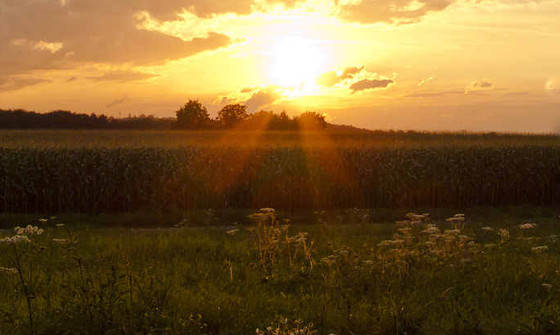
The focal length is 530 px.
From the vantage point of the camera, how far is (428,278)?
7.43 metres

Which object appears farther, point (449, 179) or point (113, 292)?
point (449, 179)

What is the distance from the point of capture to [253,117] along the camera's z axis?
6041cm

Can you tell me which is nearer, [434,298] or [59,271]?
[434,298]

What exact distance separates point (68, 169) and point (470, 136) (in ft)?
96.2

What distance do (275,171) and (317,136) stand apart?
1745 centimetres

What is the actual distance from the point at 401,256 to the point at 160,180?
12.1 m

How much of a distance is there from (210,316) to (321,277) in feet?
7.08

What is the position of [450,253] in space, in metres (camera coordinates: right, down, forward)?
(2.64, 1.32, 8.32)

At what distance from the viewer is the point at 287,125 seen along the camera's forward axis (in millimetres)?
55984

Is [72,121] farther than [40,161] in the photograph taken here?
Yes

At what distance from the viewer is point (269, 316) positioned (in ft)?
20.0

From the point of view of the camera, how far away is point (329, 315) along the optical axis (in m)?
6.02

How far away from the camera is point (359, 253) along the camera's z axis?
8.28 m

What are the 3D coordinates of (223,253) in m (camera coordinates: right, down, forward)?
(-0.97, 1.48, 9.28)

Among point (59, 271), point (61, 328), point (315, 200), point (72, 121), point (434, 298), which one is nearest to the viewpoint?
point (61, 328)

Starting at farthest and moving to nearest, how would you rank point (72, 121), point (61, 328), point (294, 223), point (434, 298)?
point (72, 121) > point (294, 223) > point (434, 298) > point (61, 328)

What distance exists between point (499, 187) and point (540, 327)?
55.3 feet

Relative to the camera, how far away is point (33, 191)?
1767 cm

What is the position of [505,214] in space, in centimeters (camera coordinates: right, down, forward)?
(759, 158, 1797)

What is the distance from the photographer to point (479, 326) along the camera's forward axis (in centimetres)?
540

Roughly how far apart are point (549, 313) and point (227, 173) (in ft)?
46.4

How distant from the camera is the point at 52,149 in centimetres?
1911
